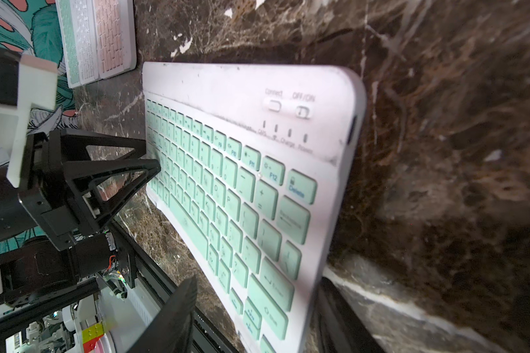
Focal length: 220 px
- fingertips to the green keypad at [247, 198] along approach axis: 3.8 cm
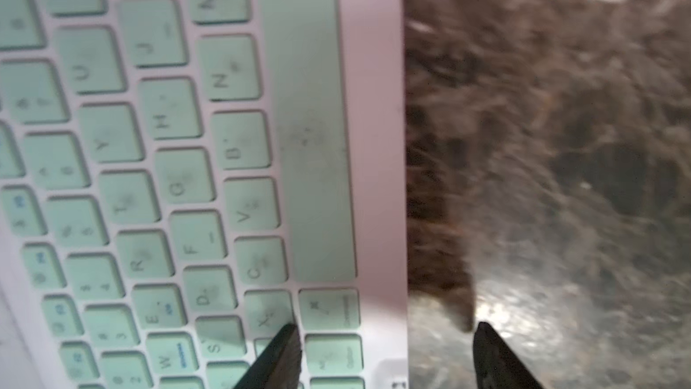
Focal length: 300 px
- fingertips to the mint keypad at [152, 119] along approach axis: 1.3 cm
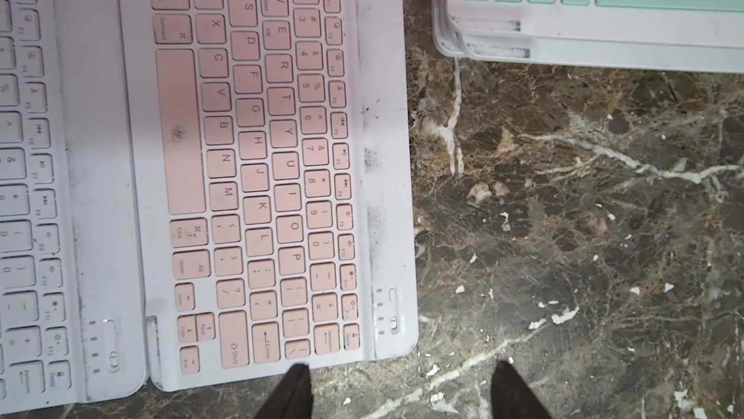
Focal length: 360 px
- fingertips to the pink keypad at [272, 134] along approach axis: 13.4 cm
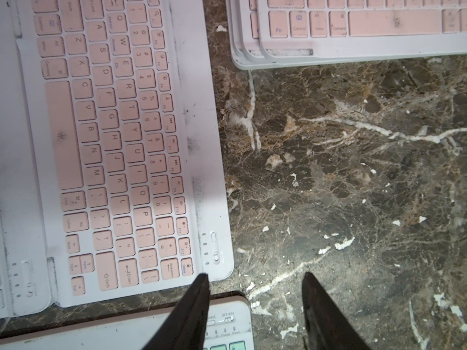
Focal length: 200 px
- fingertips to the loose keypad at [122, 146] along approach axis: 10.1 cm
